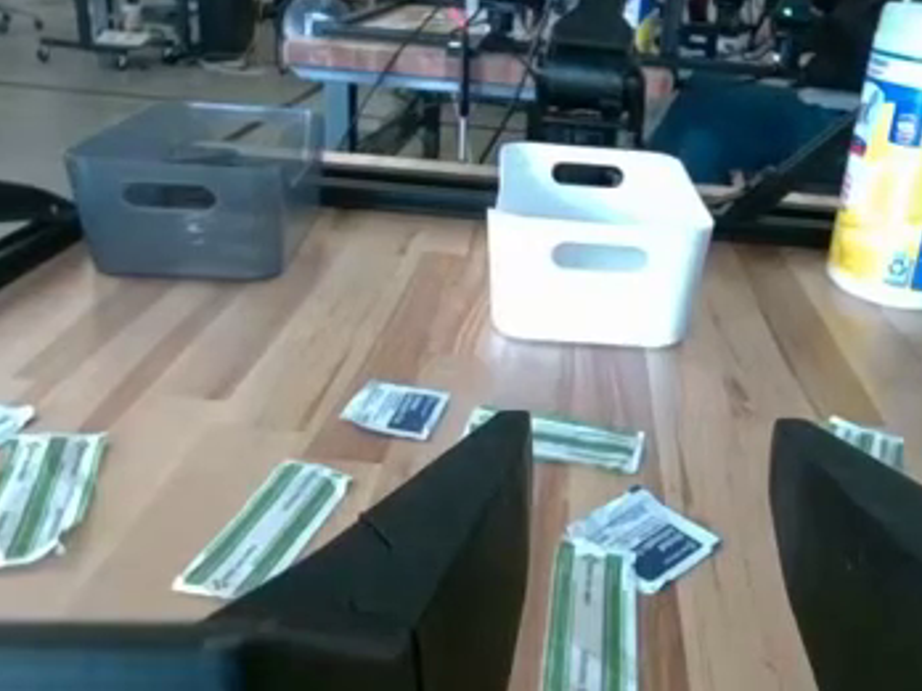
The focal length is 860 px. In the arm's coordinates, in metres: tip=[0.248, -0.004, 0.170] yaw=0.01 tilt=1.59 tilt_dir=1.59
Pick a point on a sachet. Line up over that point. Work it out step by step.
Sachet: pixel (642, 538)
Where the gripper would land: below the image
Gap right in the image ~ 0.024 m
Gap up in the image ~ 0.223 m
Image right, in the arm's axes = (cos(yaw), sin(yaw)) = (cos(0.01), sin(0.01)) = (1.000, 0.010)
Image up, in the arm's axes = (-sin(yaw), cos(yaw)) = (-0.010, 1.000)
Move = gap right * image right + gap up * image up = 0.024 * (1.000, 0.010) + 0.223 * (-0.010, 1.000) = (0.022, 0.223) m
New position = tip + move = (0.248, -0.004) + (0.022, 0.223) = (0.270, 0.219) m
Distance to move = sqrt(0.022**2 + 0.223**2) = 0.224 m
Lined up before moving (within 0.02 m)? 0.224 >= 0.02, so no
